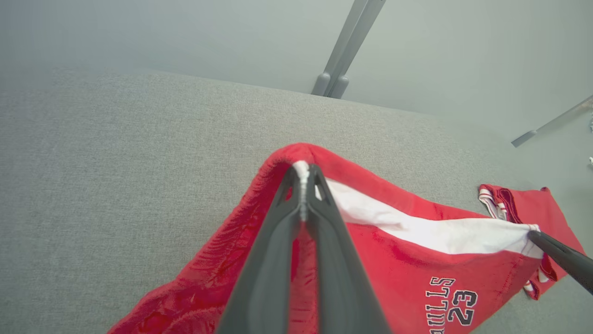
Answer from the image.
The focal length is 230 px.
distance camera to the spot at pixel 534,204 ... 39 cm.
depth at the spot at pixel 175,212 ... 24 cm.
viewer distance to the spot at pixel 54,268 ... 19 cm.
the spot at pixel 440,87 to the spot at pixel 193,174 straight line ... 85 cm.
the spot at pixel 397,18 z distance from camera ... 58 cm.
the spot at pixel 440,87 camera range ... 78 cm.
